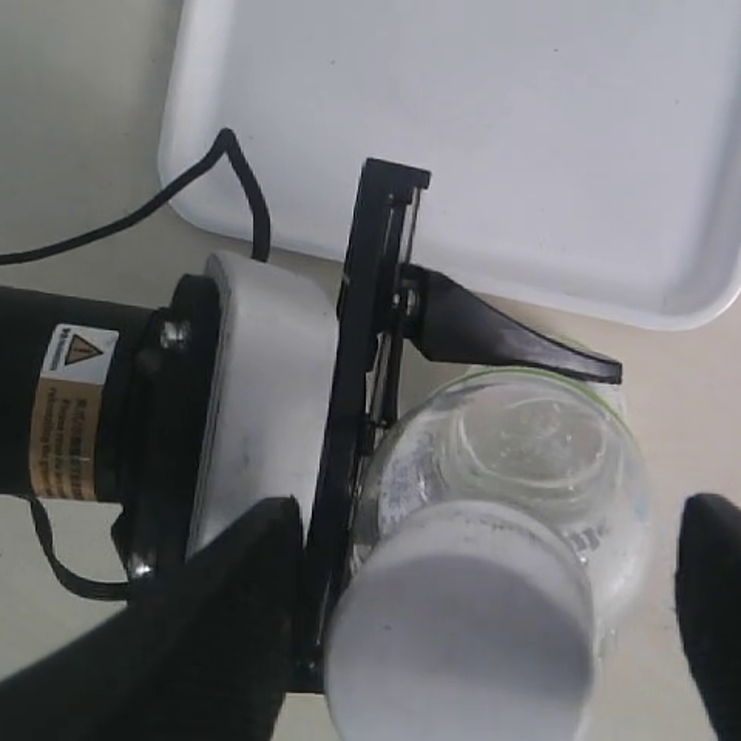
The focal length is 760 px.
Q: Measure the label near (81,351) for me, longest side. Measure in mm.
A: 45
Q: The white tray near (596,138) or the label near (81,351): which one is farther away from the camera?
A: white tray
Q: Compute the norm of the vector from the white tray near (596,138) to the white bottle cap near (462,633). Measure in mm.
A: 258
